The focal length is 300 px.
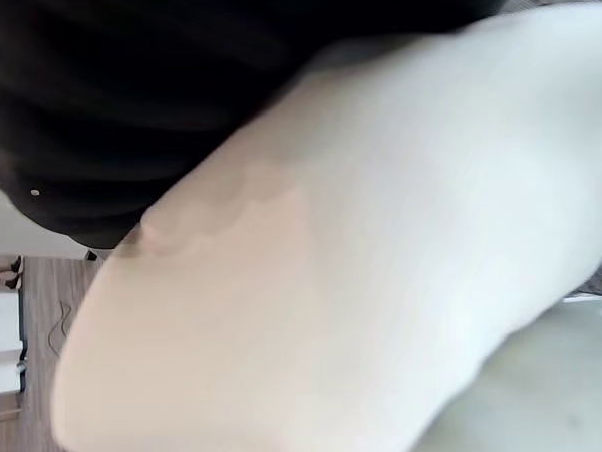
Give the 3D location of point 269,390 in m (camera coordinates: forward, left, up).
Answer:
(0.062, 0.007, -0.034)

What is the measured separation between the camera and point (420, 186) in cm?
6.9

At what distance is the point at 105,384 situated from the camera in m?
0.061

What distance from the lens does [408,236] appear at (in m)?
0.068

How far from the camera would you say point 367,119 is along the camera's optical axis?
65 millimetres

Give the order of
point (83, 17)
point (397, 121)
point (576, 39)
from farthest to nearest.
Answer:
point (576, 39) → point (397, 121) → point (83, 17)

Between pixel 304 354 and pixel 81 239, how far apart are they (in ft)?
0.202

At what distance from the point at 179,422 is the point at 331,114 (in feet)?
0.238

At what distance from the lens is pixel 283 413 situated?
0.062 m

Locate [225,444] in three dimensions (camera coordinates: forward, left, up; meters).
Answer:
(0.063, 0.016, -0.047)

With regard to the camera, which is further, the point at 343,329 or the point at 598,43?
the point at 598,43

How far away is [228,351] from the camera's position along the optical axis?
6.2cm

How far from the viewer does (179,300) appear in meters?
0.063

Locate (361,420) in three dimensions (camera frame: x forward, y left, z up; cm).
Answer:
(6.5, -1.3, -4.2)

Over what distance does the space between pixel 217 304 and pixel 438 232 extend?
0.052 metres

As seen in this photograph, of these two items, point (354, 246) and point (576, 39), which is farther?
point (576, 39)

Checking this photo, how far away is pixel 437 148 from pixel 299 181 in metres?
0.033

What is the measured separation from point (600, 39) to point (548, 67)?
1.4 centimetres

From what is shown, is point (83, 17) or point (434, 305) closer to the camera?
point (83, 17)

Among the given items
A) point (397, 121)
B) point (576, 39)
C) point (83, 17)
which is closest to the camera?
point (83, 17)

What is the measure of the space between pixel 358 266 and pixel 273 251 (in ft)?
0.060

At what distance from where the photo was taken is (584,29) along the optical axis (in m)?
0.086

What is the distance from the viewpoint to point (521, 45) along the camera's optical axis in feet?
0.265
